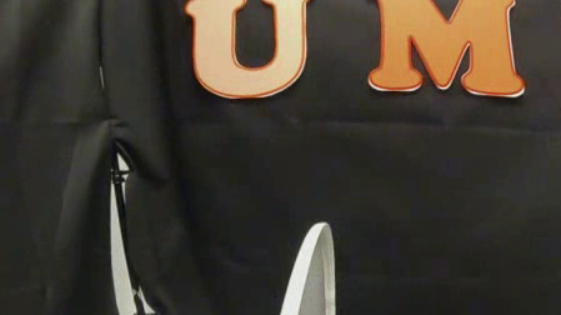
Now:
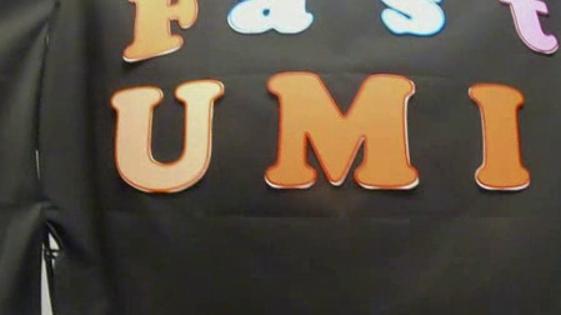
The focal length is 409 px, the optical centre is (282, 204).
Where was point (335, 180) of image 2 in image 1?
[442, 85]
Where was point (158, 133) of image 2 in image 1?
[243, 37]
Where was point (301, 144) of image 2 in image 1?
[405, 47]
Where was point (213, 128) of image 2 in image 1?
[306, 30]
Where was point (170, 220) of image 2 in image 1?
[259, 129]
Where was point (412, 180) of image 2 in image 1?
[519, 89]
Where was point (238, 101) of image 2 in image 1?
[330, 5]
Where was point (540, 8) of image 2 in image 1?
out of view
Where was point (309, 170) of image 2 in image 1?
[414, 73]
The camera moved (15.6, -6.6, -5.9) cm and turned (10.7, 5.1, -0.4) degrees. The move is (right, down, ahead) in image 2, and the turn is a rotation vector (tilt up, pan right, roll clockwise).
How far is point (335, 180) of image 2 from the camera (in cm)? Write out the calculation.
Same point in image 1: (442, 85)
Lens distortion: too large to triangulate
Depth by eye ≈ 97.0 cm
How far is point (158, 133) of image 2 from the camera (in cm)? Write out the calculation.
Same point in image 1: (243, 37)
Lens distortion: too large to triangulate
Depth by eye ≈ 107.5 cm
